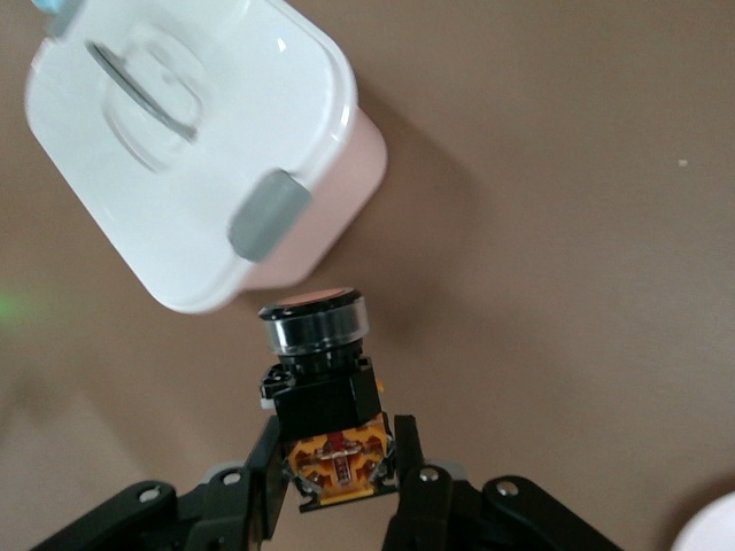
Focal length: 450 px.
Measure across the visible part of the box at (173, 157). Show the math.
Real size ~ 31.6 cm
Opposite edges: (49, 157), (387, 157)
Size in the image = 387 - 49 = 338 px
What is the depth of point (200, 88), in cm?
34.2
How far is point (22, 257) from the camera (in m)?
0.675
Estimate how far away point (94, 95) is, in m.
0.392
